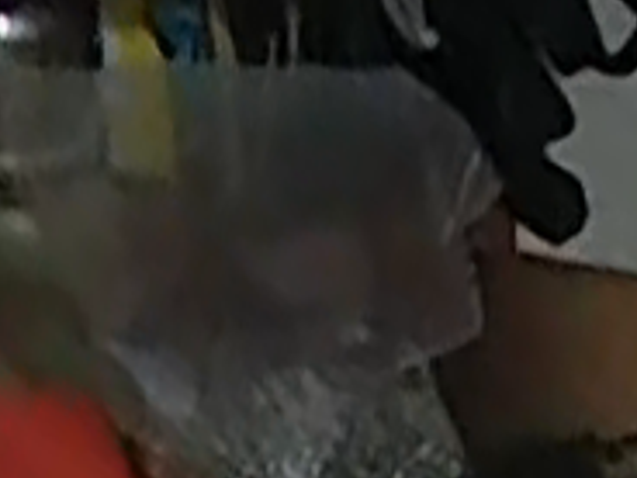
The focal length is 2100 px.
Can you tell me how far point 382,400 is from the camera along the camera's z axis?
0.631m

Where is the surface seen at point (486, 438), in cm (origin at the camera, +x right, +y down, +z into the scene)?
(5.1, 6.1, 64.4)

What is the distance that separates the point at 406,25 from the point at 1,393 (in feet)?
1.089

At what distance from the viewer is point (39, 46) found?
66.2 centimetres

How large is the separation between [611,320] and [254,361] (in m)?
0.110

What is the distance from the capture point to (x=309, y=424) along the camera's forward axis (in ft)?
2.068

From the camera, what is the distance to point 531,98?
3.315 ft

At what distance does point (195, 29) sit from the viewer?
2.642 ft

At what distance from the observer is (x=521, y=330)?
628 mm

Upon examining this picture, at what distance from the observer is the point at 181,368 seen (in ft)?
2.082

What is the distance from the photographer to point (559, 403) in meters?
0.637

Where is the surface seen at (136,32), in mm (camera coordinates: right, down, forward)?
(-68, -78, 820)

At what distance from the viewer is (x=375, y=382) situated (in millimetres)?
633

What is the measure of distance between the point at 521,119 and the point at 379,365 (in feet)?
1.353

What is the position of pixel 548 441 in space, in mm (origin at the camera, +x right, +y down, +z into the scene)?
(71, 62, 644)

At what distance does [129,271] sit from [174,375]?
4.8cm
